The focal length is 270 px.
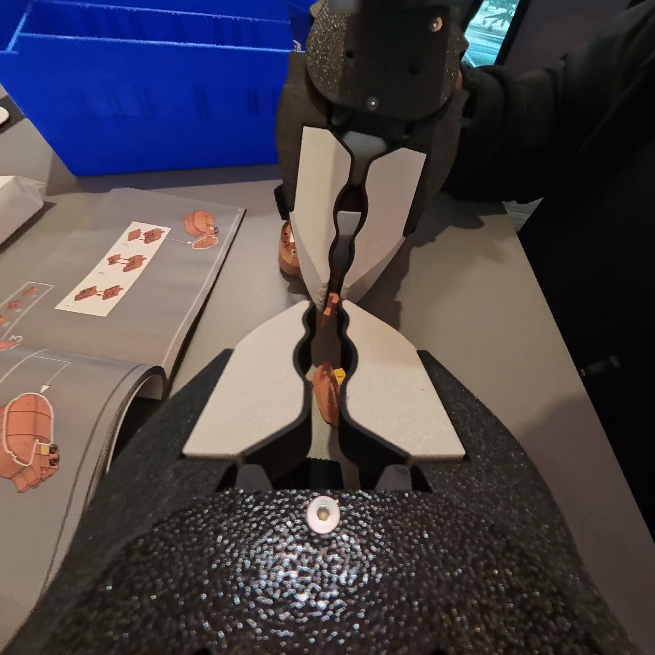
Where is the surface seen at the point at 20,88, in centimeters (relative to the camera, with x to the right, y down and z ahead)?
(-22.9, -17.9, 20.5)

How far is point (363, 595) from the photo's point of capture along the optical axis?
1.59 inches

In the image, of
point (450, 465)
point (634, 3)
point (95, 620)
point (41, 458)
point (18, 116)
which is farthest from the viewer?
point (634, 3)

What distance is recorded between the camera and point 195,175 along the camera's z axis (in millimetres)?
295

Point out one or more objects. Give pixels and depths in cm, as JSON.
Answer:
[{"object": "open instruction booklet", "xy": [117, 283], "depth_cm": 20.8}]

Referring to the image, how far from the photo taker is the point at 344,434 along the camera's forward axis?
0.235 feet

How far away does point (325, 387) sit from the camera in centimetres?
18.5

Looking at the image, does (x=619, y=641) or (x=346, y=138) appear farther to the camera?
(x=346, y=138)

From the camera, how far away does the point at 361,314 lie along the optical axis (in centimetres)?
11.3

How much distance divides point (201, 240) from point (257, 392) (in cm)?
21.3

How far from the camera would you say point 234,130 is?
0.278 metres

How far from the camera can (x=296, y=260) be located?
0.732ft

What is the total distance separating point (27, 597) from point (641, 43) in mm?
504

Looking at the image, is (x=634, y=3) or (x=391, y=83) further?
(x=634, y=3)

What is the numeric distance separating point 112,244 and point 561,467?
1.230ft

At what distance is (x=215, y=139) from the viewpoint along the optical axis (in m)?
0.279

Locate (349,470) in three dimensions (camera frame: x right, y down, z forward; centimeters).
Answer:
(1.3, 8.6, 16.5)

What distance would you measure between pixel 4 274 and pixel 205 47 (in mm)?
231
